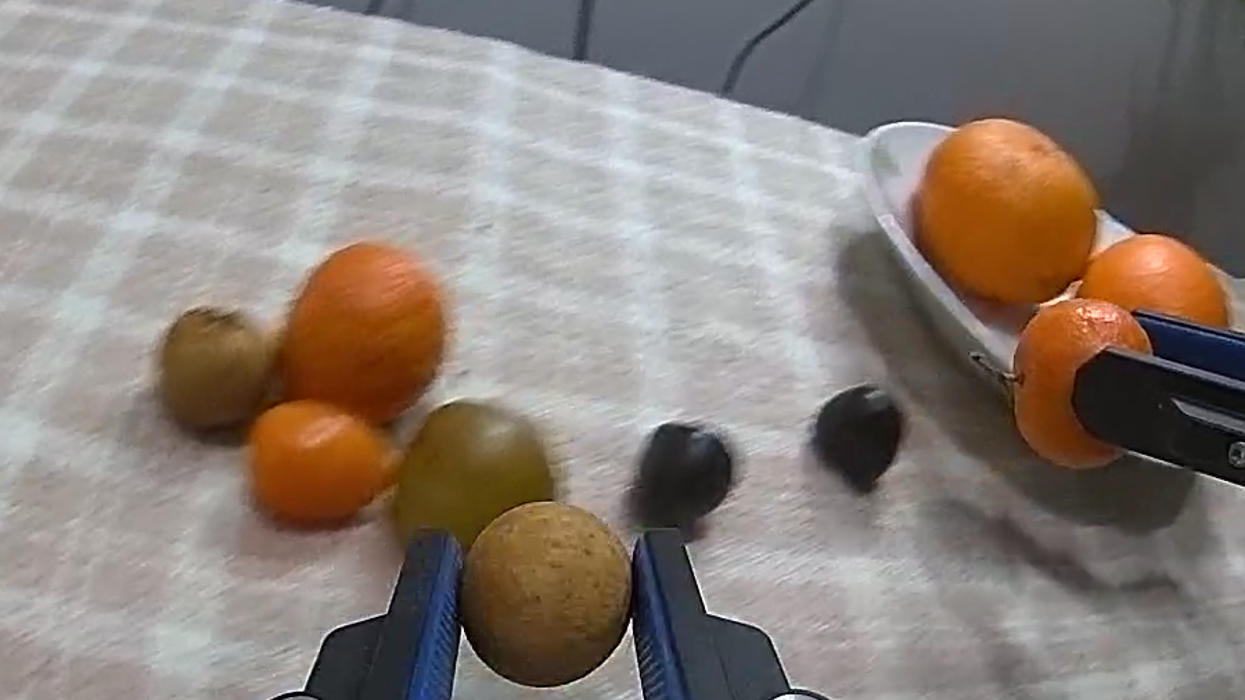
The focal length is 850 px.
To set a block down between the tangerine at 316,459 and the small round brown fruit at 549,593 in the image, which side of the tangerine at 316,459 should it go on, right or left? right
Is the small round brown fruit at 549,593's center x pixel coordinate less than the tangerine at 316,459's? no
